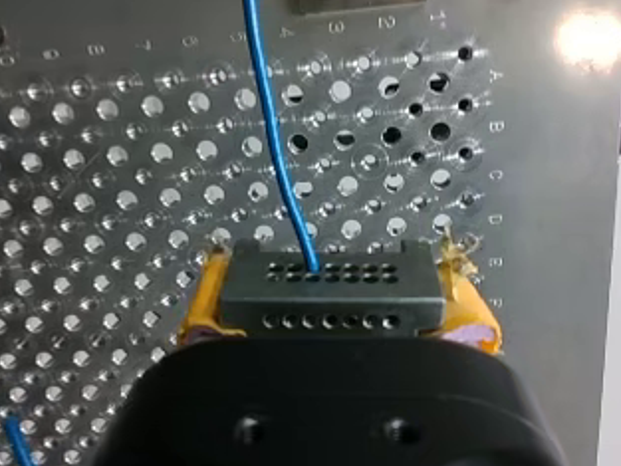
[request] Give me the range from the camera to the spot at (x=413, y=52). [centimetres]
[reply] 26.1
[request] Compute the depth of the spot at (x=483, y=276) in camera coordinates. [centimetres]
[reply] 29.0
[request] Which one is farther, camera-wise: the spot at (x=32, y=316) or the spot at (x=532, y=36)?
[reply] spot at (x=32, y=316)
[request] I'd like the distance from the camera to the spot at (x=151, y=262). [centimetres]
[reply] 28.4
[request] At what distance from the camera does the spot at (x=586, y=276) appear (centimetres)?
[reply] 28.3
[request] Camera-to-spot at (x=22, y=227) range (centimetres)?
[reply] 28.6
